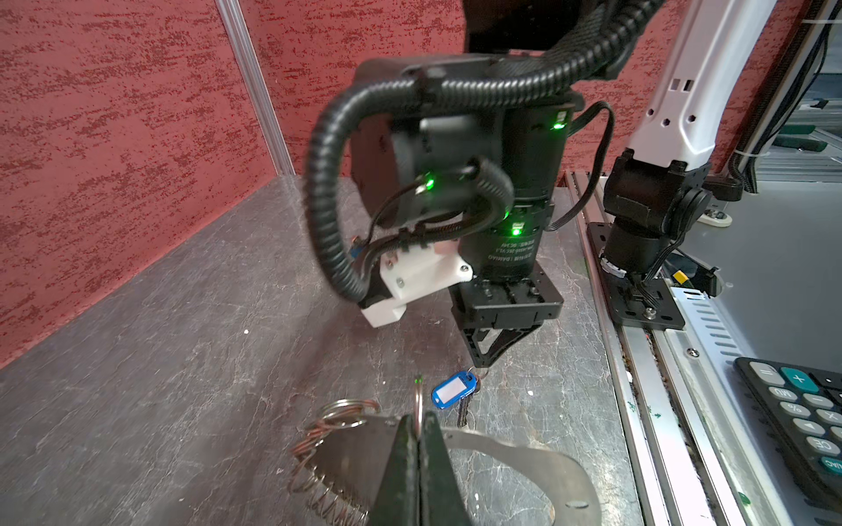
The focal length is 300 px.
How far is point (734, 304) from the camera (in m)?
0.35
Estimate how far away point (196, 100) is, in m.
0.60
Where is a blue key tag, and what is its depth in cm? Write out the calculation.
Pixel: (460, 384)
Edges: (434, 403), (475, 375)
Size in the image = sqrt((475 - 434)**2 + (403 - 375)**2) = 50 px
Actual size ~ 5.0 cm
Depth = focal length * actual size / size in the image = 300 * 5.0 / 50 = 30.0 cm
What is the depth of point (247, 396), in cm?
31.3
